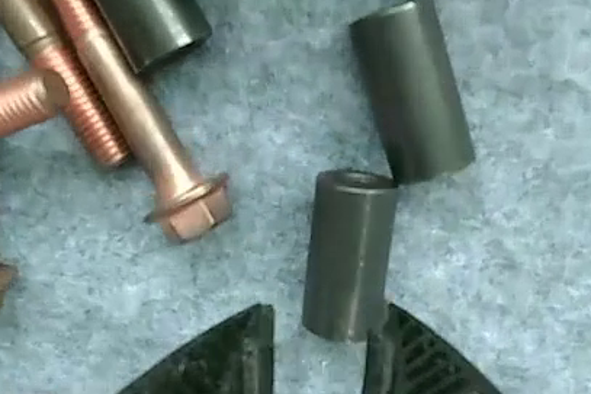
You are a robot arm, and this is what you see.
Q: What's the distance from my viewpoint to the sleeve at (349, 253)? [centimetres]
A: 13.4 centimetres.
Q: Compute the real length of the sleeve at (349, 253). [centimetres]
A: 3.6 centimetres.
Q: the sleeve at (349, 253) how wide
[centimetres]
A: 1.7 centimetres.
